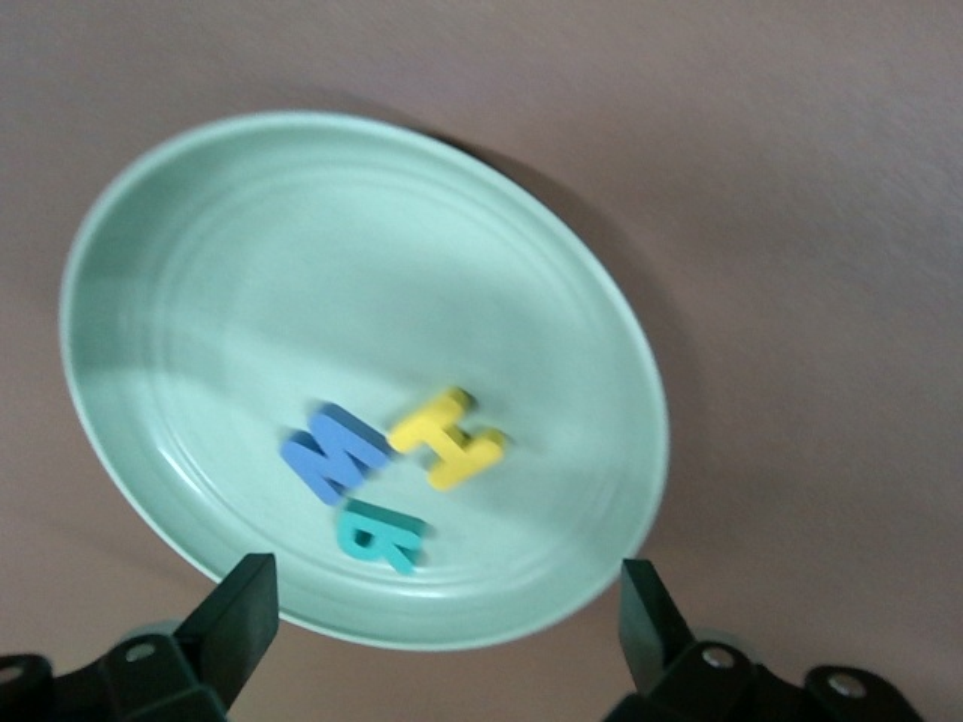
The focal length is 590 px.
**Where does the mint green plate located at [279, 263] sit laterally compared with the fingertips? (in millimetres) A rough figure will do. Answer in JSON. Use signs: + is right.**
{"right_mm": -57}

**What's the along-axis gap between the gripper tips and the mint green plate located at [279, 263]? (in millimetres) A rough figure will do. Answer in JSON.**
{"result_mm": 34}

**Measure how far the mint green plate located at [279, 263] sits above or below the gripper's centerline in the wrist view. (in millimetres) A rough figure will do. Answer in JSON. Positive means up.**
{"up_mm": 93}

